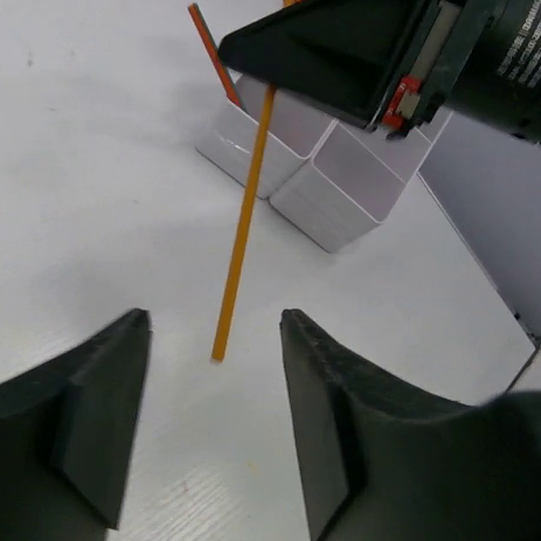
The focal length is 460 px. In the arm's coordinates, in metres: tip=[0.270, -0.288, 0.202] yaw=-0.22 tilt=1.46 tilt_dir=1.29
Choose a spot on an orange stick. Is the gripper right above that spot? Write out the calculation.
Orange stick: pixel (205, 29)
Going straight down, the gripper lands at: (84, 429)
Offset right in the picture ≈ 0.022 m
Offset up in the picture ≈ 0.278 m
Picture right, in the arm's axes = (cos(yaw), sin(yaw)) = (cos(-0.22), sin(-0.22)) = (0.976, -0.218)
Picture up, in the arm's axes = (-sin(yaw), cos(yaw)) = (0.218, 0.976)
Move = offset right × picture right + offset up × picture up = 0.022 × (0.976, -0.218) + 0.278 × (0.218, 0.976) = (0.082, 0.267) m
Target = tip + move = (0.270, -0.288) + (0.082, 0.267) = (0.352, -0.021) m
Length of the move = √(0.082² + 0.267²) = 0.279 m
Lined up (within 0.02 m)? 0.279 ≥ 0.02, so no
